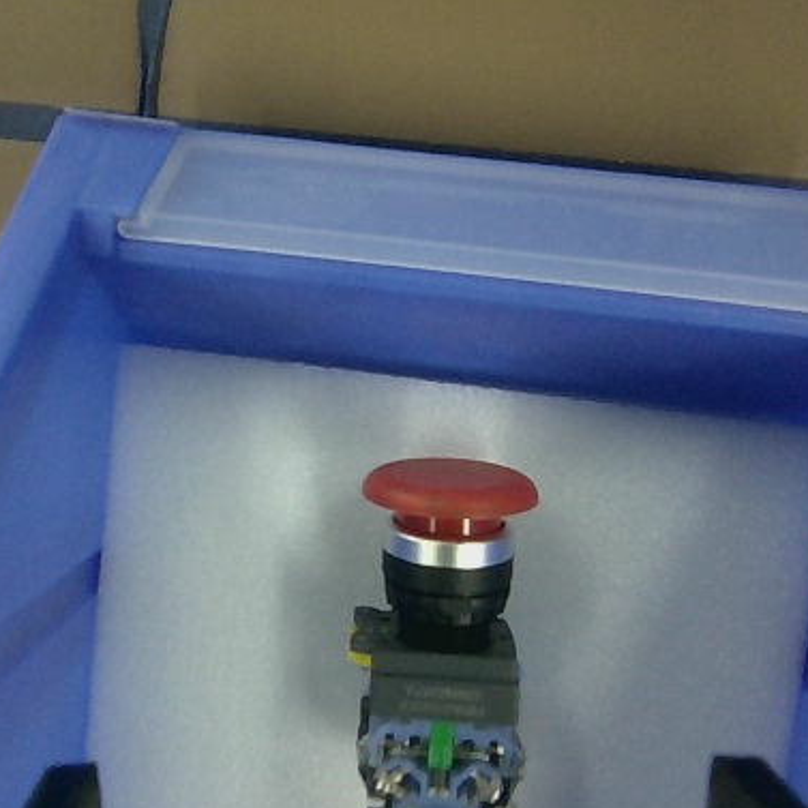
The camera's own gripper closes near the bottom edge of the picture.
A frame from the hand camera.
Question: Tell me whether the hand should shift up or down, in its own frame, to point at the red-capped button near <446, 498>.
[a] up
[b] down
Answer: [a] up

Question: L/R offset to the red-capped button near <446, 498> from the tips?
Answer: 0.013 metres to the right

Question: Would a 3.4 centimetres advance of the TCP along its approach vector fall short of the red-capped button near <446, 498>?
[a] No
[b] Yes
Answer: [b] Yes

